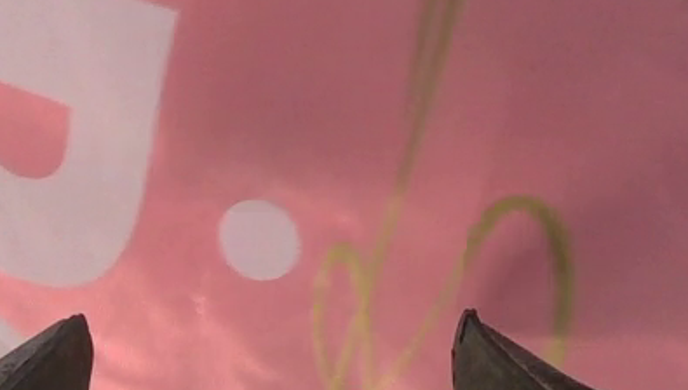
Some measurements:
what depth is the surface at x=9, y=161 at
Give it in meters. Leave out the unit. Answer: 0.177
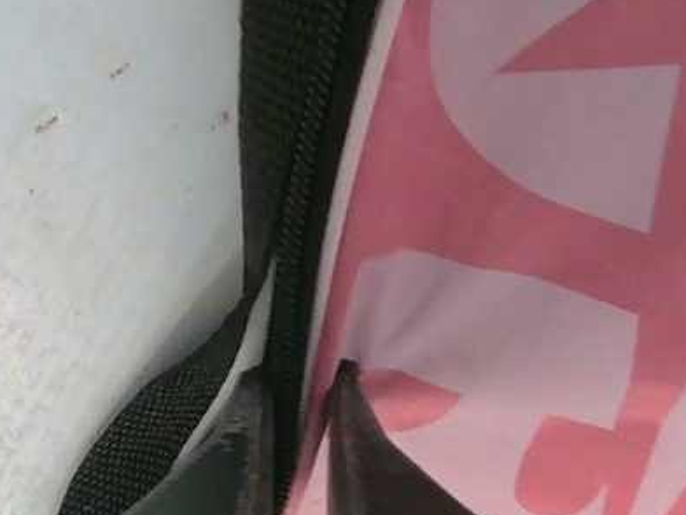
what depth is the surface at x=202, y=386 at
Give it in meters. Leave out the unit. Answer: 0.147
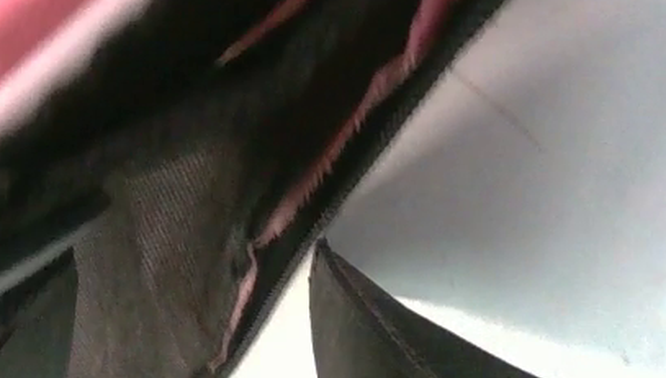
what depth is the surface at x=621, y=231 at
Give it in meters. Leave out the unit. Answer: 0.120
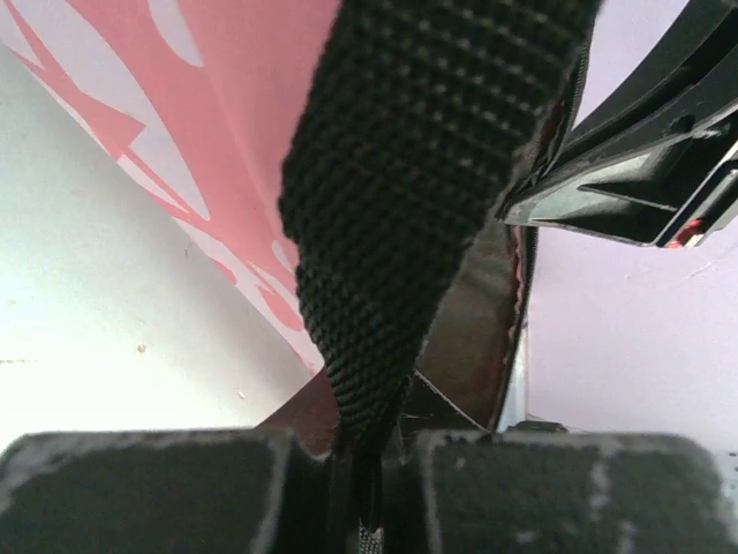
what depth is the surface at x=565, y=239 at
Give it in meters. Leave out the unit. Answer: 0.721
